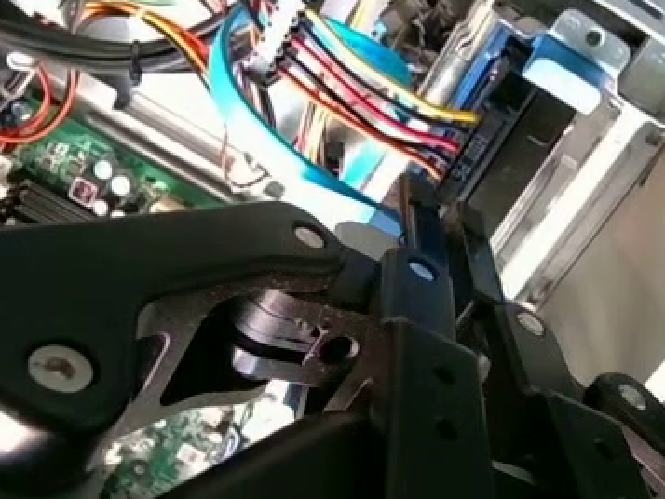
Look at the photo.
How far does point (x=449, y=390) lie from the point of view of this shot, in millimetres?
90 mm
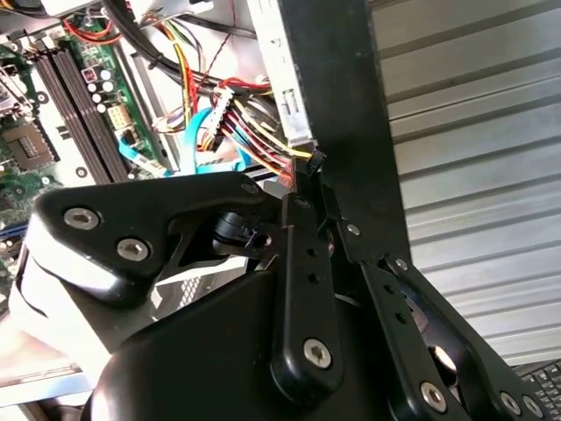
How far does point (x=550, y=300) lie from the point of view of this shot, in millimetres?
413 mm
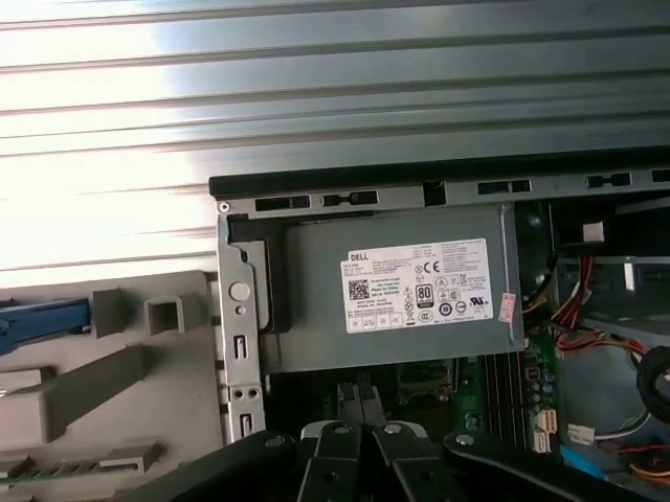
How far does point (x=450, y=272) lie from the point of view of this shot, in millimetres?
218 mm
